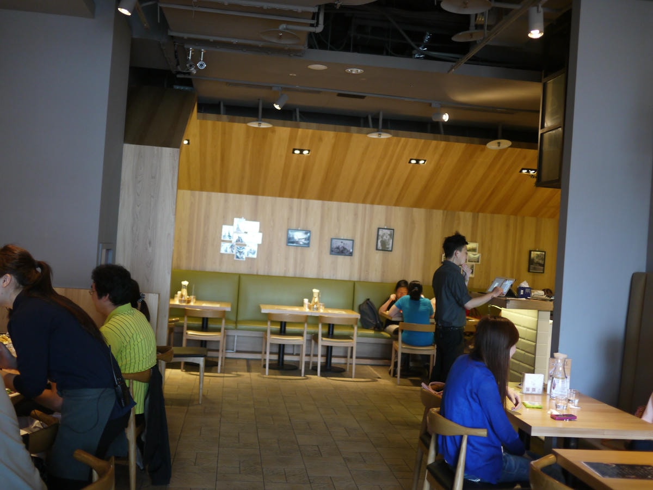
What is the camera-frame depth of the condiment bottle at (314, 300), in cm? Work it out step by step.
Opposite edges: (316, 288), (314, 310)
Actual size across the line of sight ~ 28.1 cm
Apparent size = sqrt((316 - 314)**2 + (310 - 288)**2) = 22 px
Focal length ~ 750 px
Distance from the camera = focal length * actual size / apparent size = 750 * 28.1 / 22 = 958.0 cm
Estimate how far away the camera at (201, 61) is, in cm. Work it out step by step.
Opposite edges: (202, 49), (202, 69)
Actual size across the line of sight ~ 18.4 cm
Apparent size = 69 - 49 = 20 px
Distance from the camera = focal length * actual size / apparent size = 750 * 18.4 / 20 = 690.0 cm
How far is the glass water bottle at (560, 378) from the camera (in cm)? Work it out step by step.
Opposite edges: (560, 352), (558, 397)
Actual size across the line of sight ~ 25.9 cm
Apparent size = sqrt((560 - 558)**2 + (397 - 352)**2) = 45 px
Distance from the camera = focal length * actual size / apparent size = 750 * 25.9 / 45 = 431.7 cm
